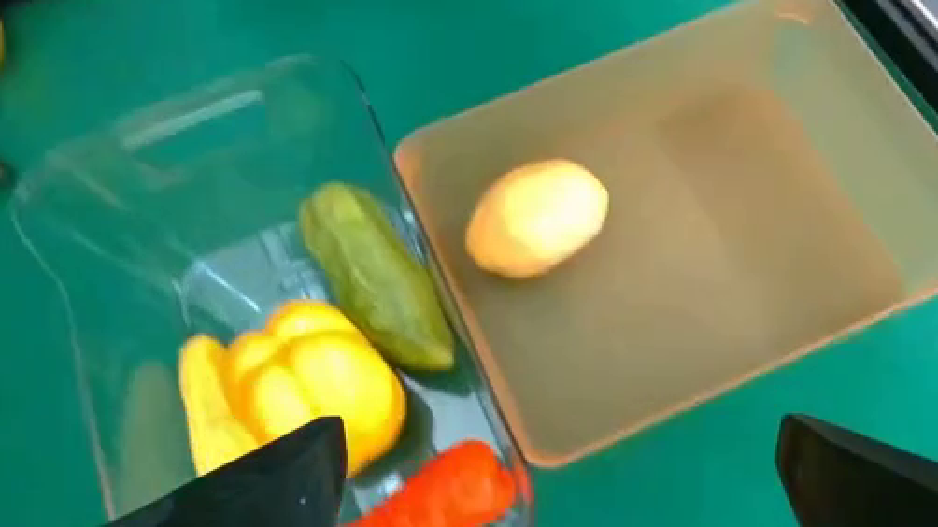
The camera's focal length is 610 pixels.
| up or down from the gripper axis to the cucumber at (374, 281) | down |
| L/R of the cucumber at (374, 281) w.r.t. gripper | left |
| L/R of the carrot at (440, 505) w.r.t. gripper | left |
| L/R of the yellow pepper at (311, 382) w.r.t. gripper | left |
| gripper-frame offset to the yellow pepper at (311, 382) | 9.9 cm to the left, 5.4 cm down, 14.2 cm forward |
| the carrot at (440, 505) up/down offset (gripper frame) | 12.0 cm down |
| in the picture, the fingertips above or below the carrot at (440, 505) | above |
